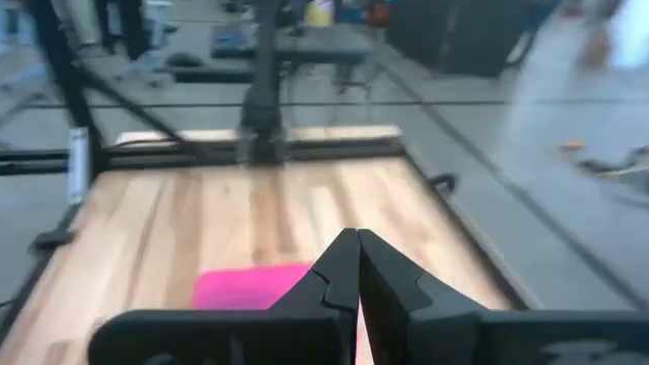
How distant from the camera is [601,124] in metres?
3.473

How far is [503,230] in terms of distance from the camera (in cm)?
203.7

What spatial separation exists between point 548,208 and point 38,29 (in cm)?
267.2

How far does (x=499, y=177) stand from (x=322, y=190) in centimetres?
222.0

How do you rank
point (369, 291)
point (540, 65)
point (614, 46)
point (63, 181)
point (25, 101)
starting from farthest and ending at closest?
point (540, 65) > point (614, 46) > point (25, 101) > point (63, 181) > point (369, 291)

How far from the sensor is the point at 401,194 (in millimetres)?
759

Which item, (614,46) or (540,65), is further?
(540,65)

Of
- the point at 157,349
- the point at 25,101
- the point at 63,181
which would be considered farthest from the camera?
the point at 25,101

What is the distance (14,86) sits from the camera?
273.0 centimetres

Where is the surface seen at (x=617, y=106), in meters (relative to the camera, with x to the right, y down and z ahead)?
(3.479, -0.899, 3.900)

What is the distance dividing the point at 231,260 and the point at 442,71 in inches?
162.73

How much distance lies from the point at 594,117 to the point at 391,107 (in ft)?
7.495

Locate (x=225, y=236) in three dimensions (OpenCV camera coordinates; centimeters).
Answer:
(-18.1, 9.9, 60.6)

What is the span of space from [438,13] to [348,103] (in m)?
1.656

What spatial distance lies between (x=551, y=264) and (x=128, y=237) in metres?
2.079

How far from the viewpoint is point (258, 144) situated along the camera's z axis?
2.592 ft

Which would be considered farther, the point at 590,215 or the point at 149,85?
the point at 149,85

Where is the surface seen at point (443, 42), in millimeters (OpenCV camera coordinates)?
(1387, -1639, 3878)

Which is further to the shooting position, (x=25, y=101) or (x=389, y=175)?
(x=25, y=101)

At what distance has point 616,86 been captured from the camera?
177.36 inches

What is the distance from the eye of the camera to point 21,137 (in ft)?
7.449

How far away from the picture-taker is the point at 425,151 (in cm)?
275.2

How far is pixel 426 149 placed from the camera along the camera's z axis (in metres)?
2.785
